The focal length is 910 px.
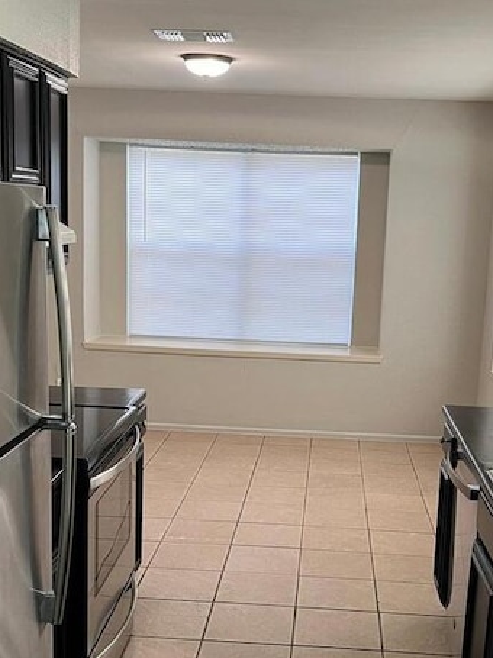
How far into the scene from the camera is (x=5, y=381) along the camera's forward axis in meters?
1.64

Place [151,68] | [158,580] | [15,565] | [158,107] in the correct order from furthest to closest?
[158,107]
[151,68]
[158,580]
[15,565]

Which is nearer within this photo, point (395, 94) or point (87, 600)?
point (87, 600)

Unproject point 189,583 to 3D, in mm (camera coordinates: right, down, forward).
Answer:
(-256, 1139, 4037)

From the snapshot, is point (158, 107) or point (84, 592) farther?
point (158, 107)

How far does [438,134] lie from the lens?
6.42 m

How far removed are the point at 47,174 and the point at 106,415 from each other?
0.98 metres

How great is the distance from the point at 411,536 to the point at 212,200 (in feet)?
10.5

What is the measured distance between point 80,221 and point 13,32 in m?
3.58

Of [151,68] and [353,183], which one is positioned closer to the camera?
[151,68]

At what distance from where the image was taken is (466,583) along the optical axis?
2.96 meters

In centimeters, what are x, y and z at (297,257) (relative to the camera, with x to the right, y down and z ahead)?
(39, -53, 689)

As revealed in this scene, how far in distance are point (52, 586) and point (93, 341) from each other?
500 centimetres

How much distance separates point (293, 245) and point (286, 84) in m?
1.29

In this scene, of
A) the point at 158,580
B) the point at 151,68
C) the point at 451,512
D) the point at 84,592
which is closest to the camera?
the point at 84,592

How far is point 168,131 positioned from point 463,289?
2.38m

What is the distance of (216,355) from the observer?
6.77 meters

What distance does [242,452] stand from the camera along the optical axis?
632 cm

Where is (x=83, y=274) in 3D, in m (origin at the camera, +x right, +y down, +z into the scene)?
(-1.17, -0.38, 6.70)

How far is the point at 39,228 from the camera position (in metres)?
1.78

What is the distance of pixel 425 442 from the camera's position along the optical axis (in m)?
6.72

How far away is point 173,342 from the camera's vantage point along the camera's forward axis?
704 centimetres

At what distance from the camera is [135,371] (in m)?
6.85
